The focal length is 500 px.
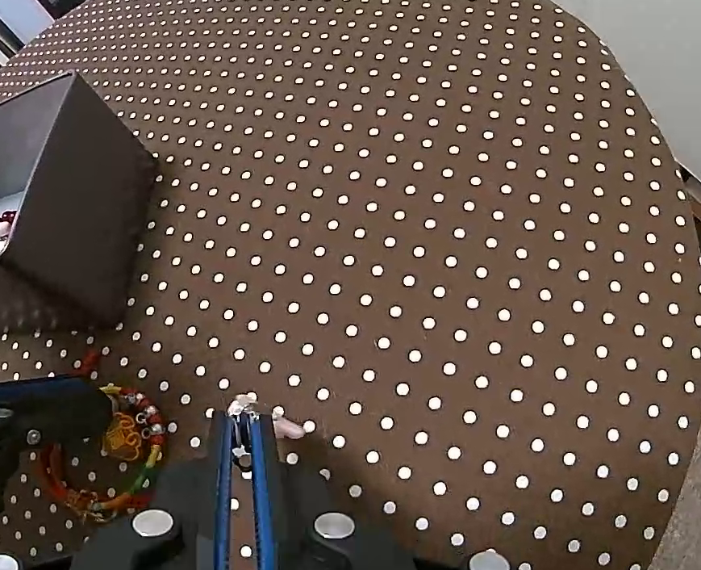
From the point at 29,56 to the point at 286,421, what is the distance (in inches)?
15.28

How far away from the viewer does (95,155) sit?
0.588ft

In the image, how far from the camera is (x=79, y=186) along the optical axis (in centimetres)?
17.0

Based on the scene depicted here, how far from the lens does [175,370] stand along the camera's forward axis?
17.5 cm

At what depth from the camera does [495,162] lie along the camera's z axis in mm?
183

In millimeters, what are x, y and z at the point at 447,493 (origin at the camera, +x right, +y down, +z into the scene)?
(31, 61, 139)

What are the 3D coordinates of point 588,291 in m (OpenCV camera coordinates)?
(0.081, 0.001, 0.155)

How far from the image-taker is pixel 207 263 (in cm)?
19.2

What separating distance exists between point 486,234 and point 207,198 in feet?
0.380

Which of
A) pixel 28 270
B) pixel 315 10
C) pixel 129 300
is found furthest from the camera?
pixel 315 10

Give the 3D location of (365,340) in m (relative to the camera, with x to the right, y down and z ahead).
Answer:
(0.005, 0.018, 0.165)

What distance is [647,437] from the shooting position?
132mm

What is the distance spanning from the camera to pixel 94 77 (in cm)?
28.0

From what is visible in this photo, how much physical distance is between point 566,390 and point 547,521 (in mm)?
40

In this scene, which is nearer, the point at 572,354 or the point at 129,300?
the point at 572,354

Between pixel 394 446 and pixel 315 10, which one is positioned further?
pixel 315 10

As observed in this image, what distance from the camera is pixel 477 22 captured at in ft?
0.715

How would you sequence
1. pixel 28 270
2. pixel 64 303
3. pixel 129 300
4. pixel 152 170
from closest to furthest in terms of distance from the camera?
pixel 28 270
pixel 64 303
pixel 129 300
pixel 152 170

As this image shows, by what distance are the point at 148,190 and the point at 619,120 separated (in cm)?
21.2

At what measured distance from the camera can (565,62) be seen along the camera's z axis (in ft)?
0.646

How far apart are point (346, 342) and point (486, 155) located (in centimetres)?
9.0

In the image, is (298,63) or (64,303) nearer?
(64,303)

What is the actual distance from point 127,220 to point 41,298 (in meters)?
0.054
